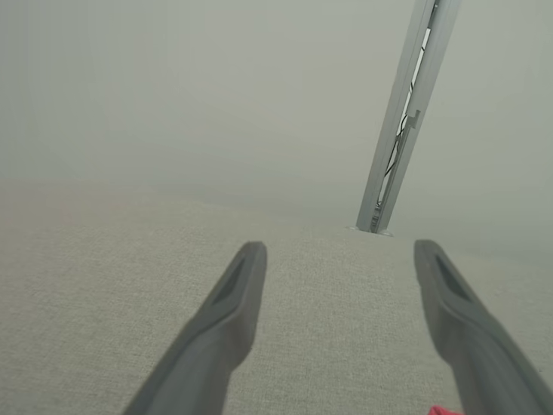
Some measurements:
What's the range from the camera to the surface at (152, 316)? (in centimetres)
29.0 cm

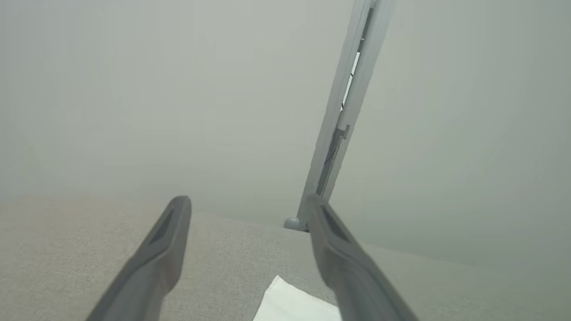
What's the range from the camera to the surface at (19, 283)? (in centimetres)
24.8 cm

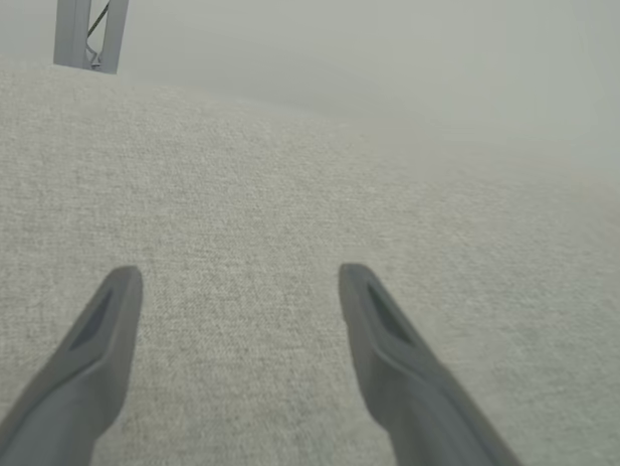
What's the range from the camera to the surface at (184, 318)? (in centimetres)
14.0 cm

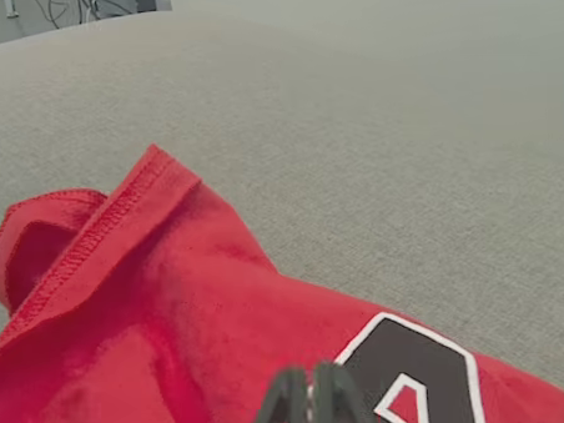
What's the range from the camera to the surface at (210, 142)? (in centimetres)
38.0 cm

